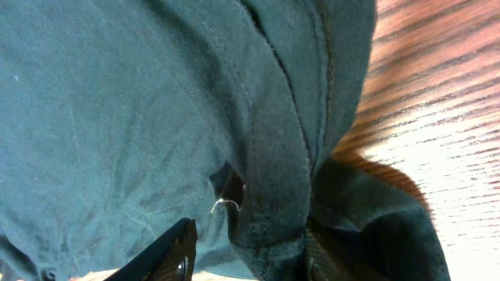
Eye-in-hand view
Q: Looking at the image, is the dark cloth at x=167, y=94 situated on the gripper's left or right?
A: Left.
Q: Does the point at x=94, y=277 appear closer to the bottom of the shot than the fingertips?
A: Yes.
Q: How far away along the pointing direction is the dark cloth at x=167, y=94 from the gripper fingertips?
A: Roughly 1.5 inches.
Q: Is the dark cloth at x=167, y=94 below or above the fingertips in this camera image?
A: Above.
